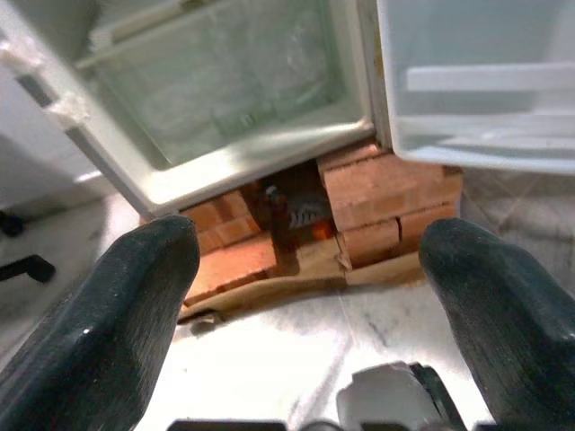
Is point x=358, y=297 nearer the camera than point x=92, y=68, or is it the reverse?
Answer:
point x=92, y=68
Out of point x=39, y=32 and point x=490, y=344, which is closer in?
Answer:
point x=490, y=344
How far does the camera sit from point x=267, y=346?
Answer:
about 69 centimeters
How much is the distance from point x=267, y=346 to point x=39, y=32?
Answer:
about 60 centimeters
